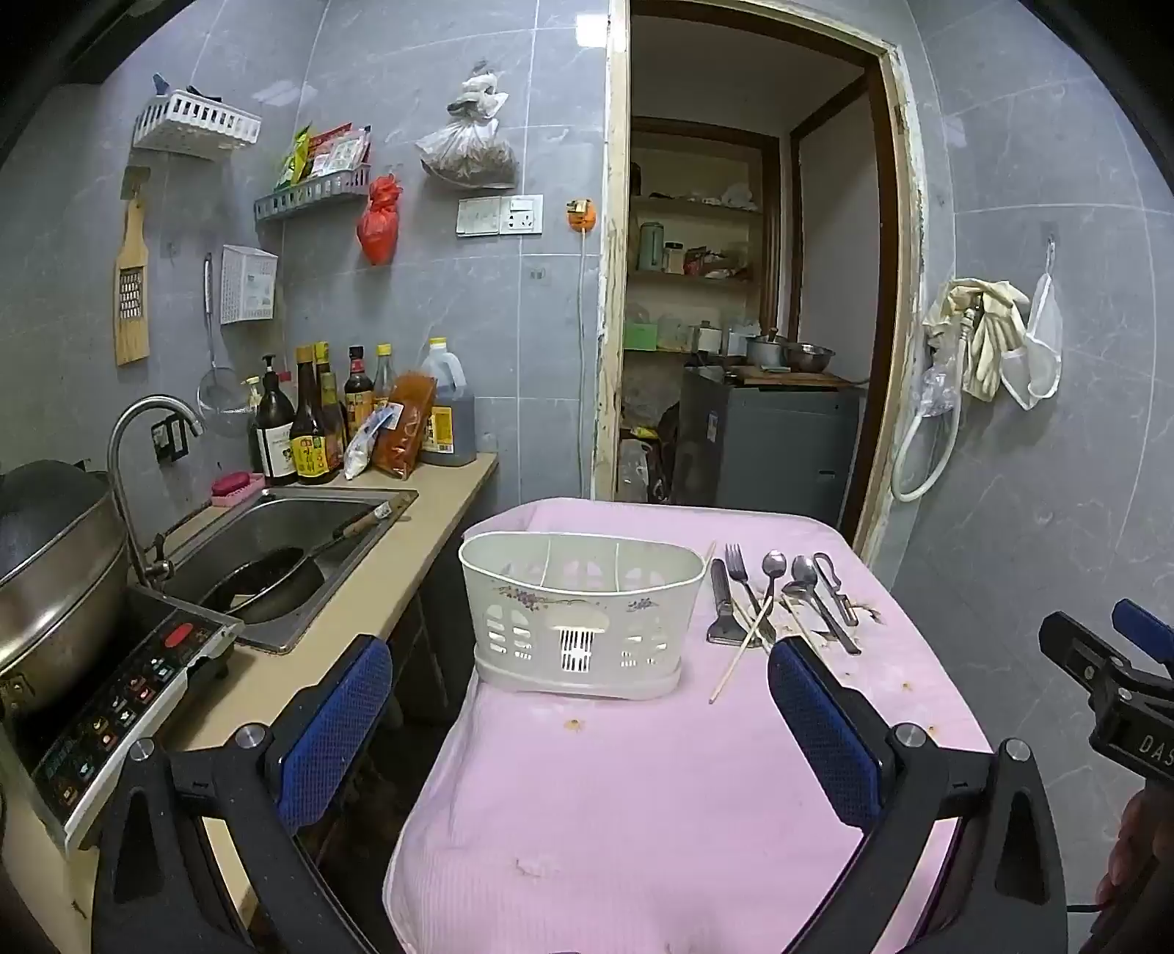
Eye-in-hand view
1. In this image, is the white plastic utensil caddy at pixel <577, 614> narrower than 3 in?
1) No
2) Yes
1
